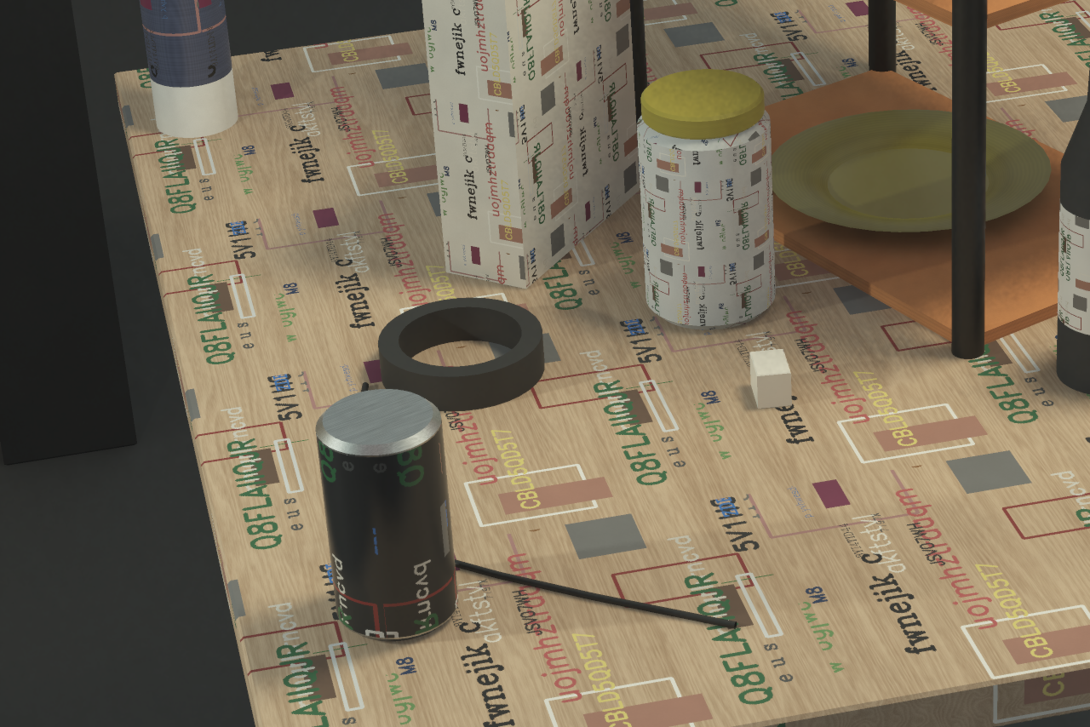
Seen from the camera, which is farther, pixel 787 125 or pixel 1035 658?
pixel 787 125

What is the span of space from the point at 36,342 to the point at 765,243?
177.6 cm

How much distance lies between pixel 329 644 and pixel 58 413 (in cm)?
198.9

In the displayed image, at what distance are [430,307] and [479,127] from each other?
121 millimetres

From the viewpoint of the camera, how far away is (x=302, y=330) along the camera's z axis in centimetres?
193.1

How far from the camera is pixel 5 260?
3447mm

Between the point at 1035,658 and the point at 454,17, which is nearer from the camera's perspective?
the point at 1035,658

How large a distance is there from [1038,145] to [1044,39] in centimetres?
23.5

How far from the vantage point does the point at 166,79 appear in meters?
2.182

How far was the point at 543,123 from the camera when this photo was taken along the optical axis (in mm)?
1937

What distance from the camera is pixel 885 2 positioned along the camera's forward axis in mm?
2178

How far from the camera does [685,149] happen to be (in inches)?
72.16

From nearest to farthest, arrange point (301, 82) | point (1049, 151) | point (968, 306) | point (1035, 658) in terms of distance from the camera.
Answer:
point (1035, 658)
point (968, 306)
point (1049, 151)
point (301, 82)

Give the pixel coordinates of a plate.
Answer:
[899,170]

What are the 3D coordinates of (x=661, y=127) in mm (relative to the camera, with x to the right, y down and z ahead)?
(70, -143, 1838)

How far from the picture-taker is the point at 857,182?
2.038m

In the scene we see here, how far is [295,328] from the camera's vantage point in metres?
1.934

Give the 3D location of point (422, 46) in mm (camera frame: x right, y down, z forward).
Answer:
(-94, -243, 2322)
